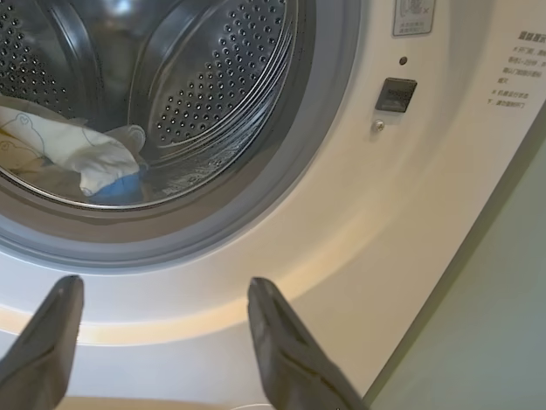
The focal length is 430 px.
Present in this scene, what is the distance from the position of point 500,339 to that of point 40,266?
0.44 metres

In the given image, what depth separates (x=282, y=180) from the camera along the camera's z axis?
33.3 centimetres

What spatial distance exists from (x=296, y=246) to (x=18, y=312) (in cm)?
25.4

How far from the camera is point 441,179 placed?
34.0cm

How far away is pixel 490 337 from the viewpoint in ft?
1.55

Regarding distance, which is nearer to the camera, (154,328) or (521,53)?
(521,53)

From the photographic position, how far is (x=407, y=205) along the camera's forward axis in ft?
1.14

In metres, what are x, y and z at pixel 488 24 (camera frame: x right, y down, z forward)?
(0.121, -0.103, 0.283)

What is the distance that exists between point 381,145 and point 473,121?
5.6cm

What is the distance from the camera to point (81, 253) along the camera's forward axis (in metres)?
0.33

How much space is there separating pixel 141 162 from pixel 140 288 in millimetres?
161

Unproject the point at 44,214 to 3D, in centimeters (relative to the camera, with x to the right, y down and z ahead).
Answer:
(-19.3, 0.8, 33.8)

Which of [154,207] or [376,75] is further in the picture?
[154,207]

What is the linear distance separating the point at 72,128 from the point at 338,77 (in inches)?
12.59

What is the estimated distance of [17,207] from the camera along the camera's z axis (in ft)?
1.05

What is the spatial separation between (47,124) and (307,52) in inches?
12.81

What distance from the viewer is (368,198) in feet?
1.16

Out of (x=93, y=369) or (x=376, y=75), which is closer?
(x=376, y=75)

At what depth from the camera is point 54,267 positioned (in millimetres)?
333

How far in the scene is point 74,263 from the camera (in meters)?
0.34

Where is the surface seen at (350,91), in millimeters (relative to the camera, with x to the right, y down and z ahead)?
(49, -74, 306)
